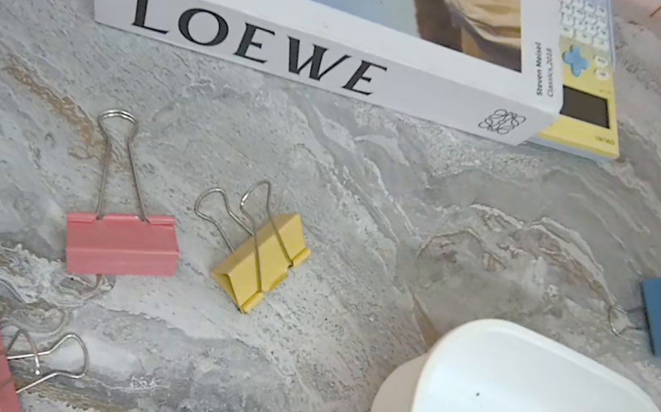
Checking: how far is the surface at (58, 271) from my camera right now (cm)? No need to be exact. 25 centimeters
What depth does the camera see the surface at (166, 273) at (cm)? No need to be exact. 27 centimeters
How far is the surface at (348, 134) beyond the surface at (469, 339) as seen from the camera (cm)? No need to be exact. 8 centimeters
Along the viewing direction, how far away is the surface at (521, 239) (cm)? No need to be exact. 37 centimeters
